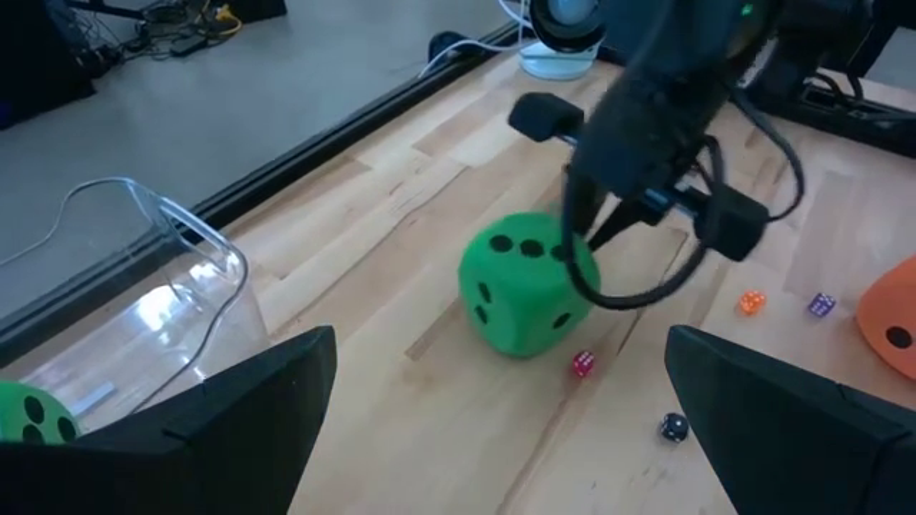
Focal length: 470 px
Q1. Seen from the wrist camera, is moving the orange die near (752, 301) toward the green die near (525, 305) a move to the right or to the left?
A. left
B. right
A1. A

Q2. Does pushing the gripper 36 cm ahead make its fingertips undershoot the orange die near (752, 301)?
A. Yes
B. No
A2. B

